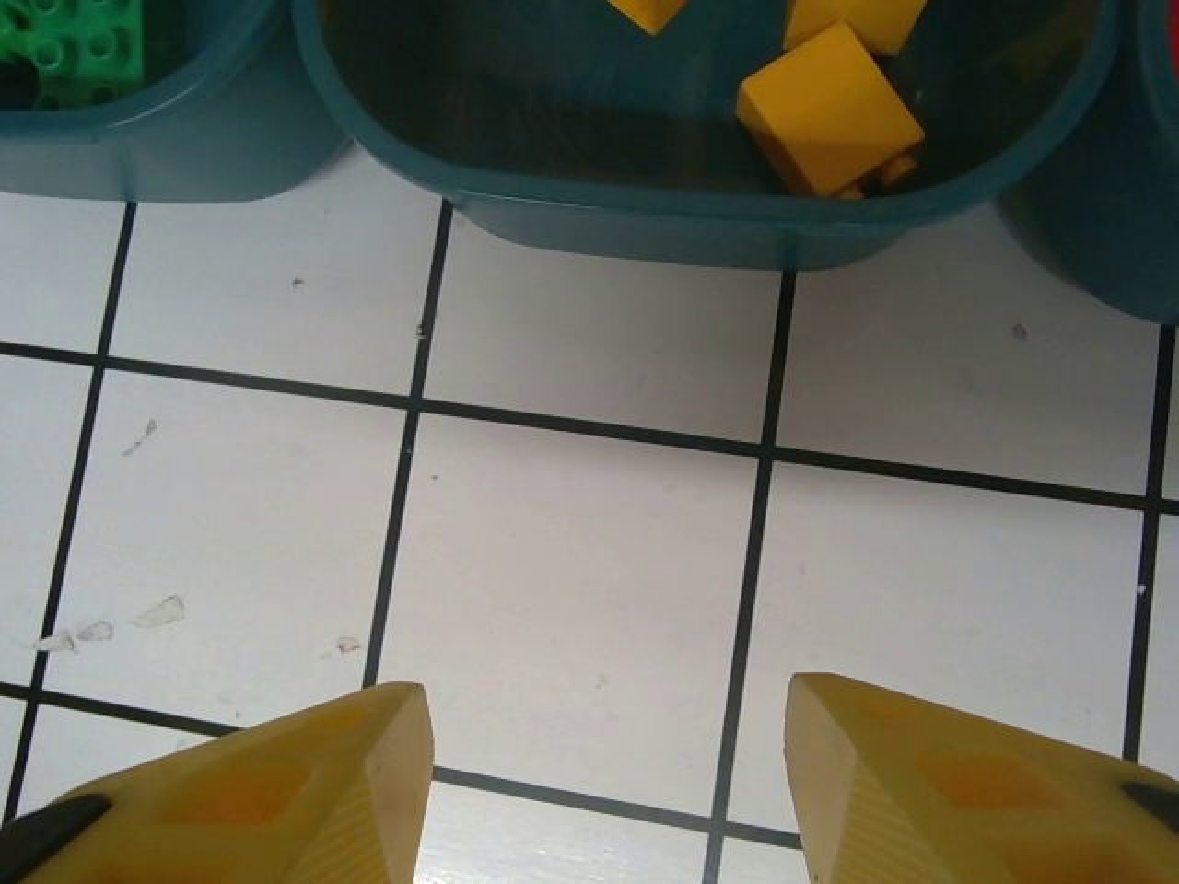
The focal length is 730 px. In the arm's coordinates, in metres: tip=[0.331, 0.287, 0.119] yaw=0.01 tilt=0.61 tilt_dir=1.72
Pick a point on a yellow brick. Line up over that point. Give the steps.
Yellow brick: pixel (820, 109)
Where the gripper would land: (641, 629)
Offset right in the image ≈ 0.051 m
Offset up in the image ≈ 0.131 m
Image right, in the arm's axes = (cos(yaw), sin(yaw)) = (cos(0.01), sin(0.01)) = (1.000, 0.010)
Image up, in the arm's axes = (-sin(yaw), cos(yaw)) = (-0.010, 1.000)
Move = offset right × image right + offset up × image up = 0.051 × (1.000, 0.010) + 0.131 × (-0.010, 1.000) = (0.050, 0.132) m
Target = tip + move = (0.331, 0.287) + (0.050, 0.132) = (0.381, 0.419) m
Distance to move = √(0.050² + 0.132²) = 0.141 m
Already lined up (within 0.02 m)? 0.141 ≥ 0.02, so no
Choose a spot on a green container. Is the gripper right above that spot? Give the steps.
Green container: pixel (579, 133)
Where the gripper would land: (641, 629)
Offset right in the image ≈ -0.013 m
Offset up in the image ≈ 0.139 m
Image right, in the arm's axes = (cos(yaw), sin(yaw)) = (cos(0.01), sin(0.01)) = (1.000, 0.010)
Image up, in the arm's axes = (-sin(yaw), cos(yaw)) = (-0.010, 1.000)
Move = offset right × image right + offset up × image up = -0.013 × (1.000, 0.010) + 0.139 × (-0.010, 1.000) = (-0.014, 0.139) m
Target = tip + move = (0.331, 0.287) + (-0.014, 0.139) = (0.317, 0.426) m
Distance to move = √((-0.014)² + 0.139²) = 0.140 m
Lined up (within 0.02 m)? 0.140 ≥ 0.02, so no
